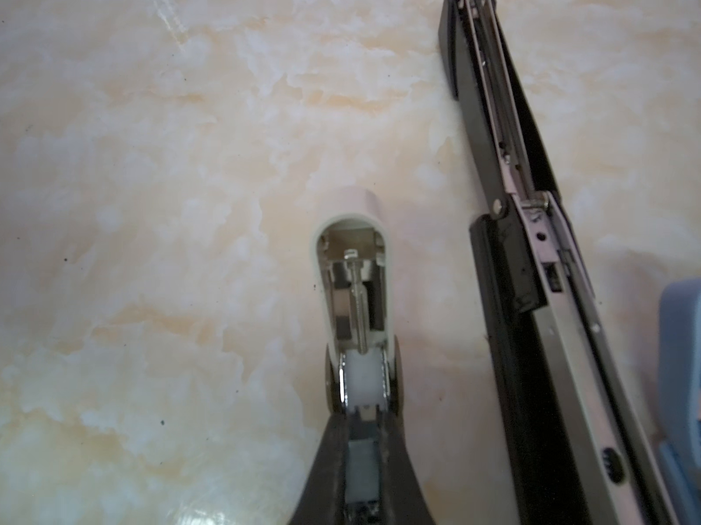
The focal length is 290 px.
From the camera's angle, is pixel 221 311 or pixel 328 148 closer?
pixel 221 311

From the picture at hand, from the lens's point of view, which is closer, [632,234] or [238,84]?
[632,234]

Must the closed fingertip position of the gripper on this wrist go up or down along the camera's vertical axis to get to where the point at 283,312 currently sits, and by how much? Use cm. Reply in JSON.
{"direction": "up", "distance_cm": 2.9}

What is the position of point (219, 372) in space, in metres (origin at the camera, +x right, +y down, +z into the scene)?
(-0.057, 0.045, 0.131)

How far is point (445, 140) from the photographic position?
6.43 inches

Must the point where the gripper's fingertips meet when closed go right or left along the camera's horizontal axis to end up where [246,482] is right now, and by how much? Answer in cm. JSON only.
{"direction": "left", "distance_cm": 4.2}

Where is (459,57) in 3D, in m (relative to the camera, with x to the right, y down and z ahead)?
(0.060, -0.105, 0.158)

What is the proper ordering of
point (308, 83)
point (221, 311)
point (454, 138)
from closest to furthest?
point (221, 311) < point (454, 138) < point (308, 83)

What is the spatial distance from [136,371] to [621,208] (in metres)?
0.240

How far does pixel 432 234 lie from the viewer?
0.475 ft

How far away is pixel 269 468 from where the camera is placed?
0.383ft

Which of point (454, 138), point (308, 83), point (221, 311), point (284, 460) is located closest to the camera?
point (284, 460)

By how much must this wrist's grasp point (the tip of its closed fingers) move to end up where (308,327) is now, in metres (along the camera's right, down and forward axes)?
(-0.021, -0.023, 0.040)

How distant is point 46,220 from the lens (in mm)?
166

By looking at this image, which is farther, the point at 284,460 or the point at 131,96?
the point at 131,96

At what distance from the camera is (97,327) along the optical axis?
5.61 inches

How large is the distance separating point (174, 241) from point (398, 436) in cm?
13.9

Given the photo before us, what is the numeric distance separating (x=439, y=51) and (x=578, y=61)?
0.275ft

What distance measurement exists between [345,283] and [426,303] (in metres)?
0.063

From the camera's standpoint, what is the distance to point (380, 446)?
0.077m

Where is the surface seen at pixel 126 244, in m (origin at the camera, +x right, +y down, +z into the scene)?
(-0.116, -0.009, 0.157)

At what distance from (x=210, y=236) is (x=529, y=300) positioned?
148mm

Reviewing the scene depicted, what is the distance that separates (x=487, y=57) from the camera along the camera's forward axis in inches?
5.72

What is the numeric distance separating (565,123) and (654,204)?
5.9cm

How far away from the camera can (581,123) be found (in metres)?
0.160

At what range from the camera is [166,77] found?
19.8cm

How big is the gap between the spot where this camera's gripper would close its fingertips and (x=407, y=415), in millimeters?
33
